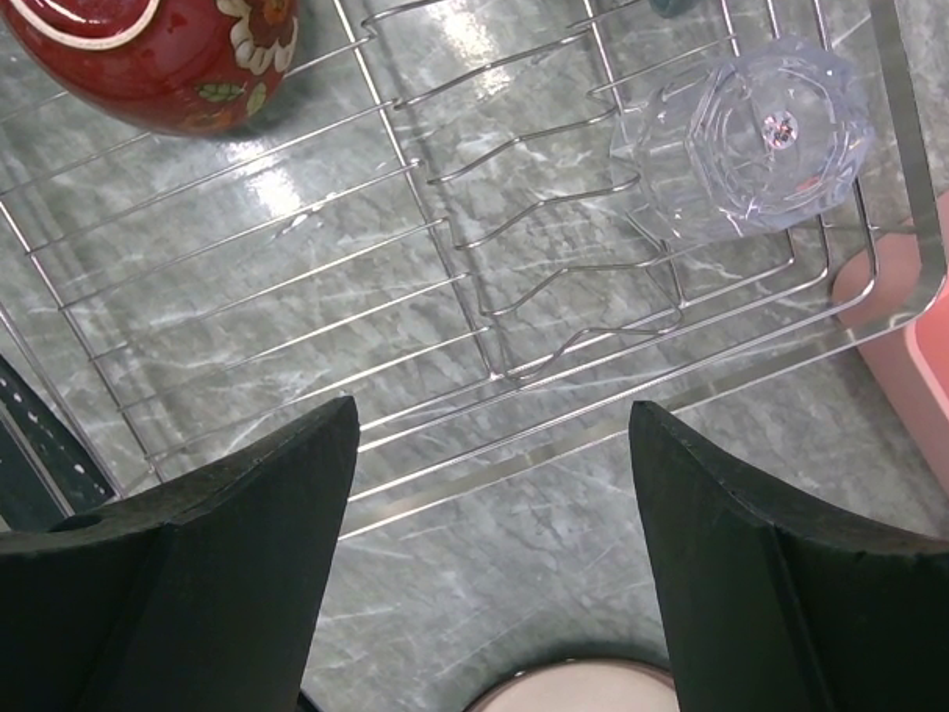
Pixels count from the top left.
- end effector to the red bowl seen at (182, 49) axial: 14.9 cm.
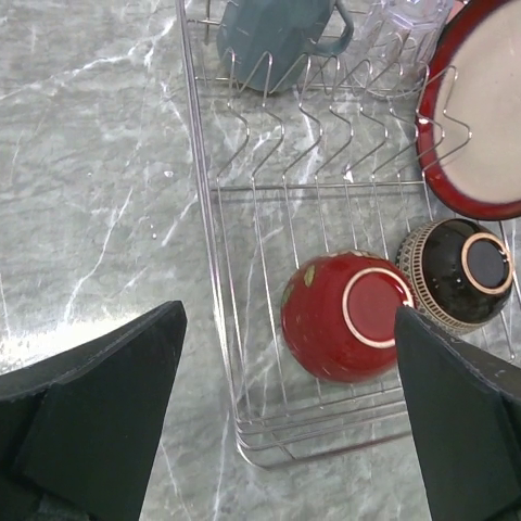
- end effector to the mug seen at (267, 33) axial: 26.5 cm.
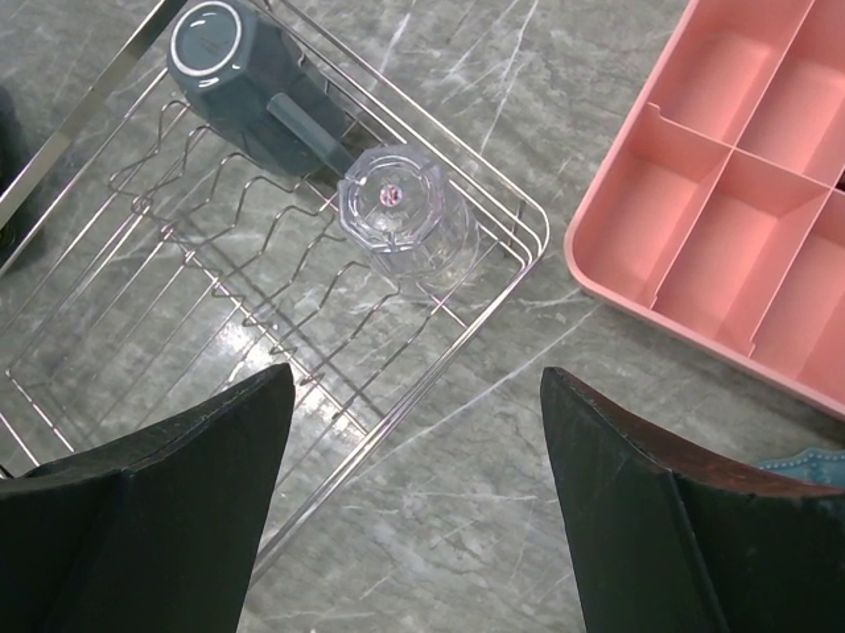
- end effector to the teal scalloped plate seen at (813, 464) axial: 5.8 cm.
